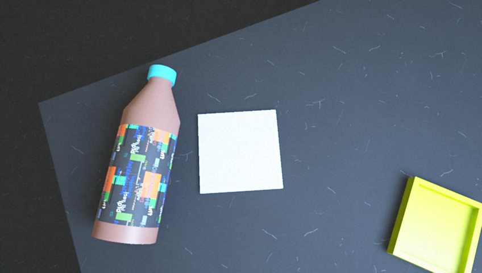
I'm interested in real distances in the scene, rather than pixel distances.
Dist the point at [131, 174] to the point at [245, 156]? ~5 in
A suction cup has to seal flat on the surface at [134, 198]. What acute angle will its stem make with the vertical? ~21 degrees
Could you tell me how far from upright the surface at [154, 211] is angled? ~25 degrees
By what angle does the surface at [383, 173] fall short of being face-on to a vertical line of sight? ~0 degrees
